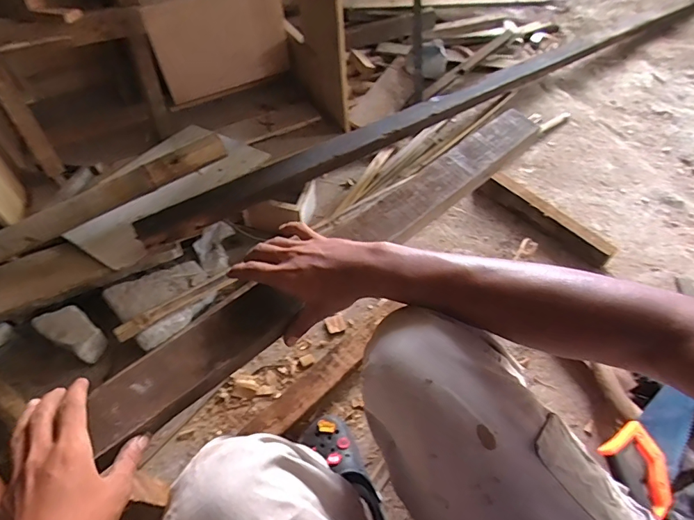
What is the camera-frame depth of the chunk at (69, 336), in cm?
92.2
